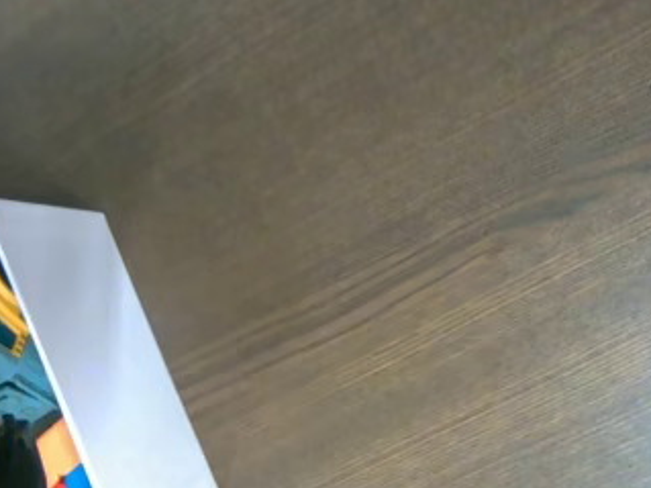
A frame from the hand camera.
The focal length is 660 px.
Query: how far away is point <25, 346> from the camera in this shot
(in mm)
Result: about 358 mm
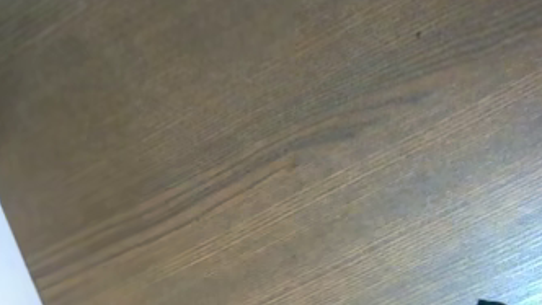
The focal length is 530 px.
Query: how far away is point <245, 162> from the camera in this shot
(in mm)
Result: about 375 mm
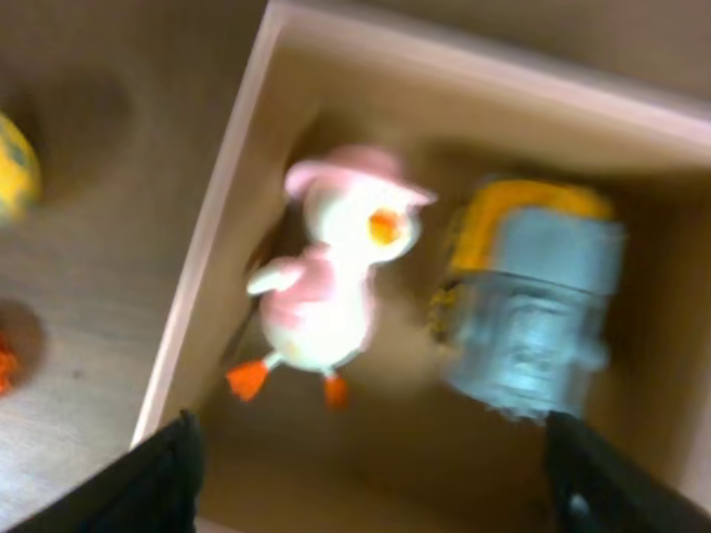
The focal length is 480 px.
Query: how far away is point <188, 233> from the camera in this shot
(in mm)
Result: about 269 mm
